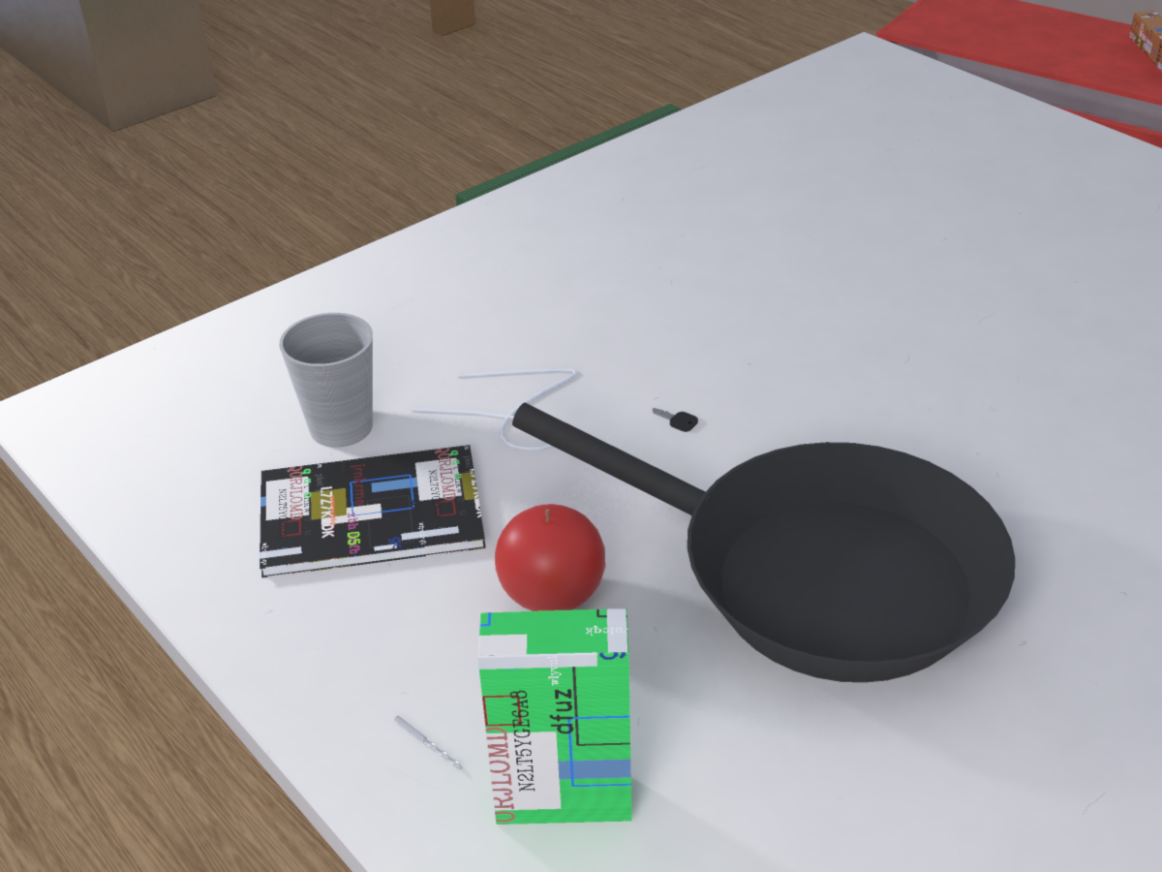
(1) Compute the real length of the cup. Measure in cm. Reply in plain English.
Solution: It's about 11.3 centimetres long.
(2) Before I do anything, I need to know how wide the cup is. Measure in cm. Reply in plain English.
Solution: roughly 6.6 centimetres
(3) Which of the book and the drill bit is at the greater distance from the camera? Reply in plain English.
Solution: Looks like the book.
